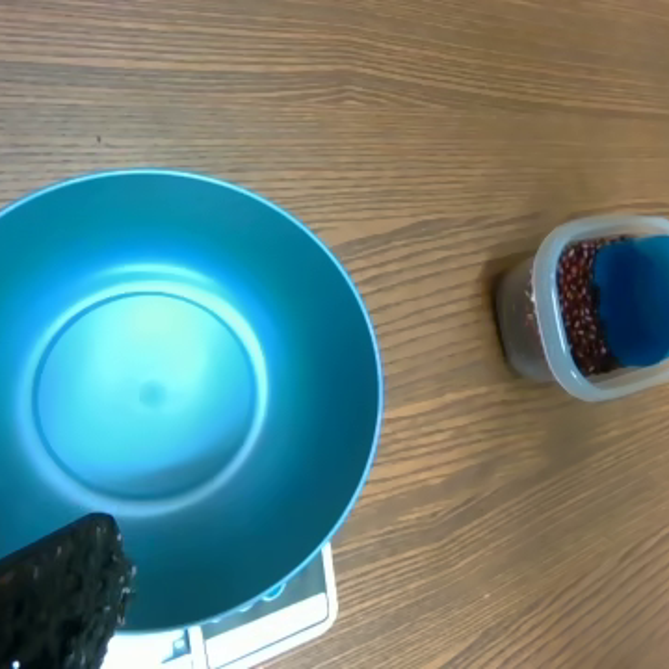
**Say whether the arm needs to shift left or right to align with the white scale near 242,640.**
Left.

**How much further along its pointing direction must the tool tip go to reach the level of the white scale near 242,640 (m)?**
0.137 meters.

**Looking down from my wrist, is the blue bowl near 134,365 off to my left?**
Yes.

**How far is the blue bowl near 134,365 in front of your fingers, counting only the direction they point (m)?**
0.174 meters.

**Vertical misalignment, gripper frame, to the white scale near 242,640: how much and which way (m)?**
Down: 0.204 meters.

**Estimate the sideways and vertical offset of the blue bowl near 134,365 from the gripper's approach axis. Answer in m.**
Left: 0.134 meters, down: 0.063 meters.

